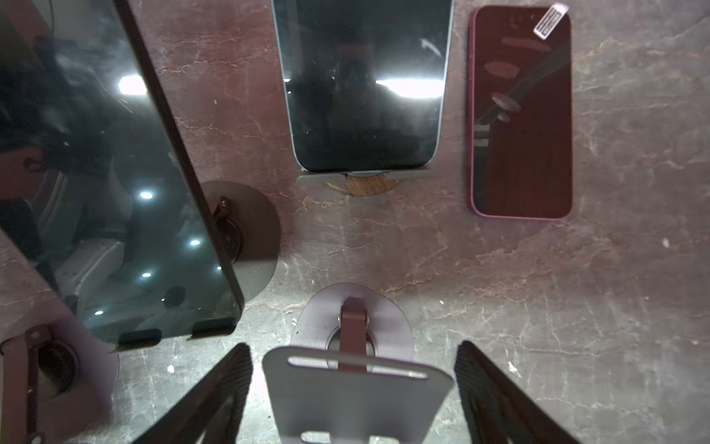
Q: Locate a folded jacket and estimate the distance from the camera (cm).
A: can't see any folded jacket
